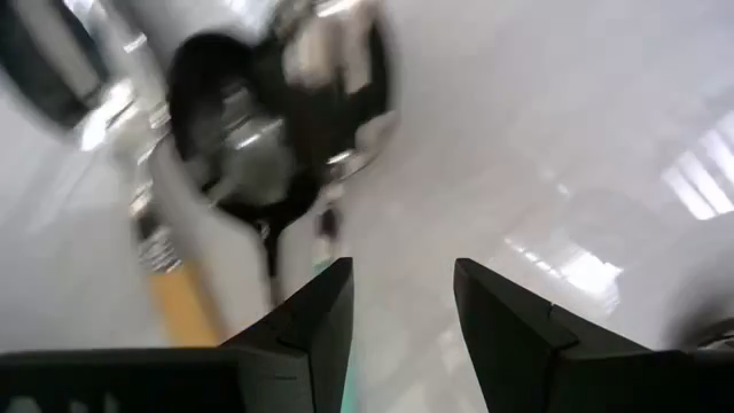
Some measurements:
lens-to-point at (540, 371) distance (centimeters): 6.2
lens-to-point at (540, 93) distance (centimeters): 14.0
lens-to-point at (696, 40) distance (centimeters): 14.1
